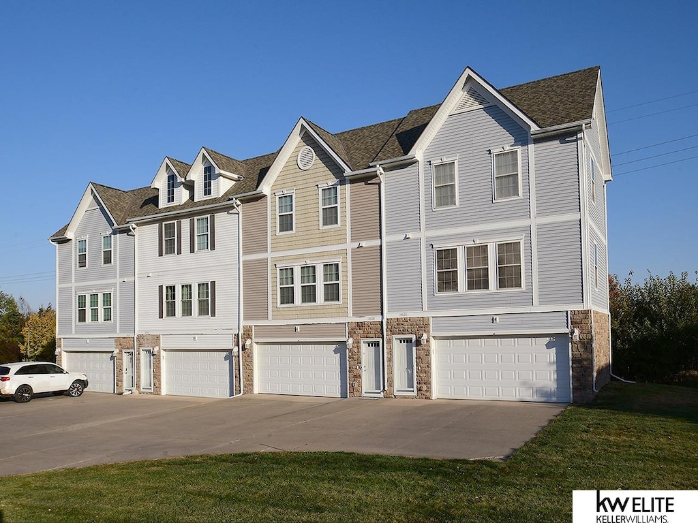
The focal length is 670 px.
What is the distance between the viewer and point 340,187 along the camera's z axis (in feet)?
84.6

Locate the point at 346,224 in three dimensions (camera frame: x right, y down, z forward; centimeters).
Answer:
(-9, -142, 2556)

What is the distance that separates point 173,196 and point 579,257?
1938 cm

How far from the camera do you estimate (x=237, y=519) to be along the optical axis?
9188mm

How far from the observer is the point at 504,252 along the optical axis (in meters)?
21.9

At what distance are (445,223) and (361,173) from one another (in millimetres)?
3890

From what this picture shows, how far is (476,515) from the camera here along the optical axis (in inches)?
352

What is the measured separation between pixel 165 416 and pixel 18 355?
29.5 metres

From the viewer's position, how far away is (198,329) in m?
29.9

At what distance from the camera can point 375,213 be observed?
81.7 feet

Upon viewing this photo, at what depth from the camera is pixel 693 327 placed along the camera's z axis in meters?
29.2

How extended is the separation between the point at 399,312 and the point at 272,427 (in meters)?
7.00

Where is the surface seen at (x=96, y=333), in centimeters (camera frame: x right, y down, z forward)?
(-1295, 369, 3425)

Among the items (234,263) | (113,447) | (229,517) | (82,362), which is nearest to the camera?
(229,517)

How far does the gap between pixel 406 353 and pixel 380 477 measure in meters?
12.7

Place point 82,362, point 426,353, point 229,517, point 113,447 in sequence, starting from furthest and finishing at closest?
point 82,362 → point 426,353 → point 113,447 → point 229,517

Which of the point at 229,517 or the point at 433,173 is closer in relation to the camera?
the point at 229,517

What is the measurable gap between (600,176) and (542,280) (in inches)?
265

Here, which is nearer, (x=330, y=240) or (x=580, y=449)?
(x=580, y=449)

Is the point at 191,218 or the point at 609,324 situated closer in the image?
the point at 609,324

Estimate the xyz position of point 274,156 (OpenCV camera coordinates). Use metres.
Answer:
(-3.39, -4.79, 30.36)

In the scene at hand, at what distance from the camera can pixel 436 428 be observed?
56.9 ft

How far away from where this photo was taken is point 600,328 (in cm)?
2280
